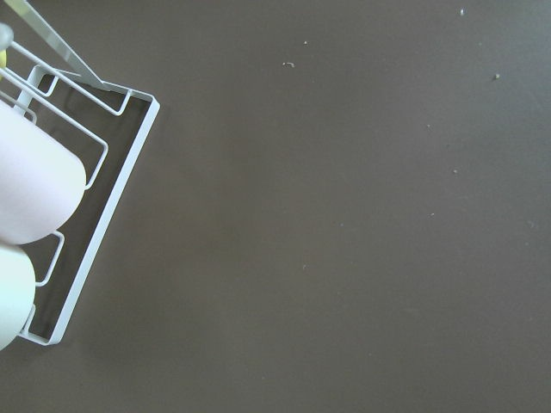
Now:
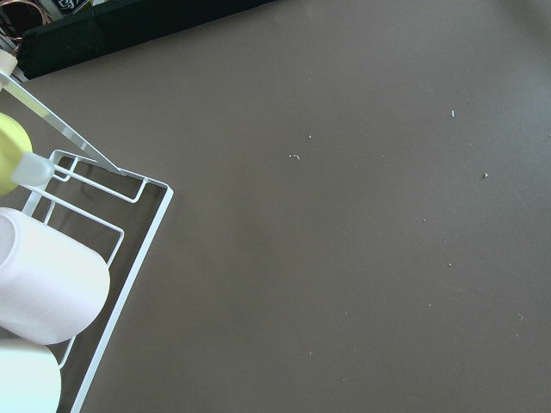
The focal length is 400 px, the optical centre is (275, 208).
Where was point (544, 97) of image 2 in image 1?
[509, 74]
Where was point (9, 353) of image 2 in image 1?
out of view
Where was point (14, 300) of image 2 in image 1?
out of view
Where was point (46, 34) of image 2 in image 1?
out of view
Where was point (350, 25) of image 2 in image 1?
out of view
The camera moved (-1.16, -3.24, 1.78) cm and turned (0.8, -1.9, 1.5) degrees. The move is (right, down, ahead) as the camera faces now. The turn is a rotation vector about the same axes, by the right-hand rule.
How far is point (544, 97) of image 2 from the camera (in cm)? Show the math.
Match in image 1: (509, 74)
Lens distortion: small
Without the rotation = (509, 74) rotated by (-0.8, 1.9, -1.5) degrees = (522, 71)
Disparity in y = 71 − 97 = -26 px
Pixels from centre = 71 − 208 = -137 px
Depth = (focal length × move down − pixels from centre × move ahead) / disparity = (400 × (-3.24) − (-137) × 1.78) / (-26) = (-1296 − (-243.86)) / (-26) = -1052.14 / (-26) = 40.5 cm
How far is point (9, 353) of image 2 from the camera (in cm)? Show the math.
Match in image 1: out of view, so can't triangulate
Depth ≈ 25.2 cm
